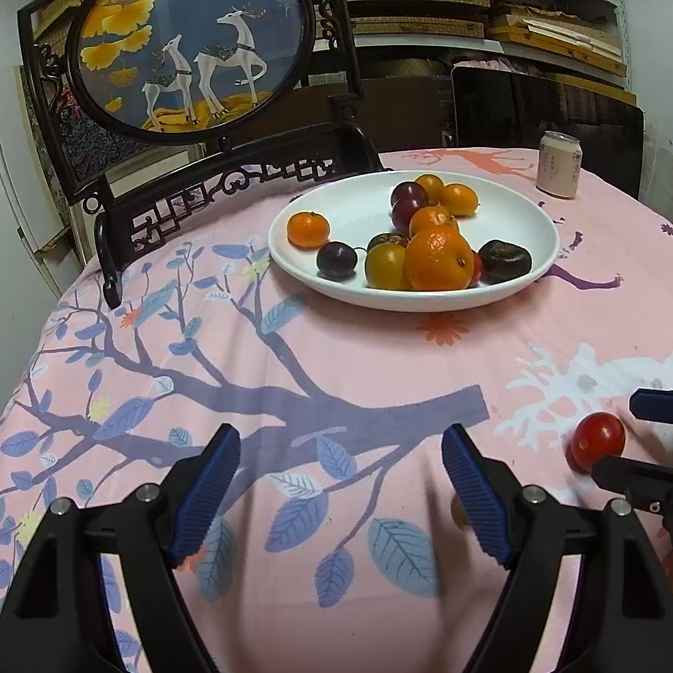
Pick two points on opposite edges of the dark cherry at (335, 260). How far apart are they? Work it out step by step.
Actual size ≈ 3.0 cm
Edges: (317, 256), (355, 265)
Size in the image = √((355 - 317)² + (265 - 256)²) = 39 px
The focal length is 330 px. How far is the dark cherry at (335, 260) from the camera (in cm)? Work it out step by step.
Distance = focal length × actual size / size in the image = 330 × 3.0 / 39 = 25.4 cm
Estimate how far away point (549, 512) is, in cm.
6.3
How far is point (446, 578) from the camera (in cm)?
10.8
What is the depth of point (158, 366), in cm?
22.2
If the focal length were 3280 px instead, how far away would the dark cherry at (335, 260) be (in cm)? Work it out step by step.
Distance = focal length × actual size / size in the image = 3280 × 3.0 / 39 = 252.3 cm
